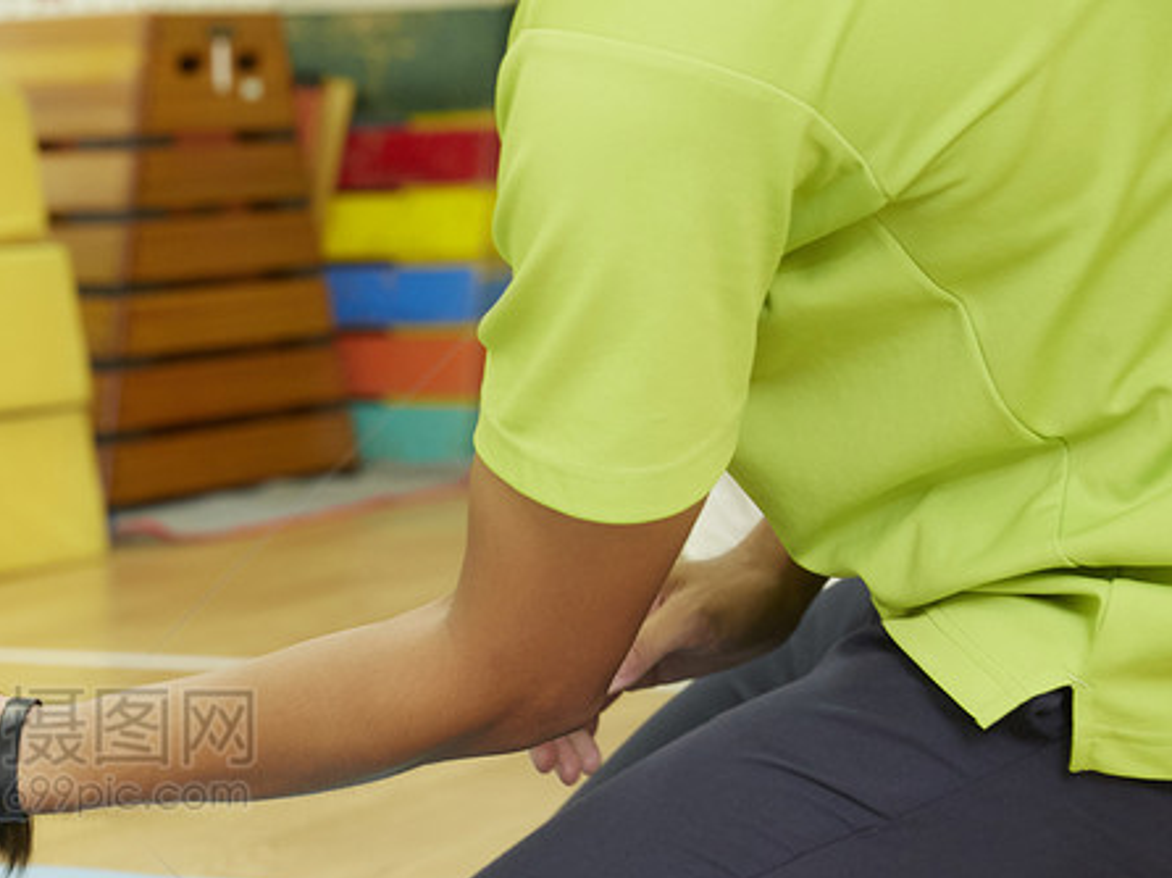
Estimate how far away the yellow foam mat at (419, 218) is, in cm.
692.4
